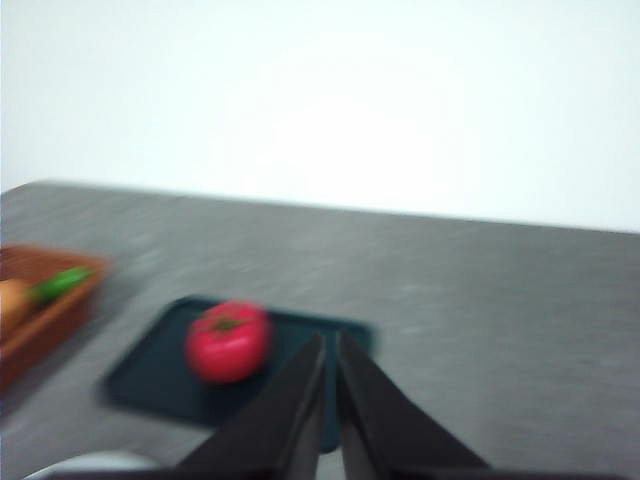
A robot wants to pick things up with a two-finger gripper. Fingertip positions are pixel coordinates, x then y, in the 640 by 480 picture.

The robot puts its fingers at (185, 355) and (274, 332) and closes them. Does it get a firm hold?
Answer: Yes

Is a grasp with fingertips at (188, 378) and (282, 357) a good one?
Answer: No

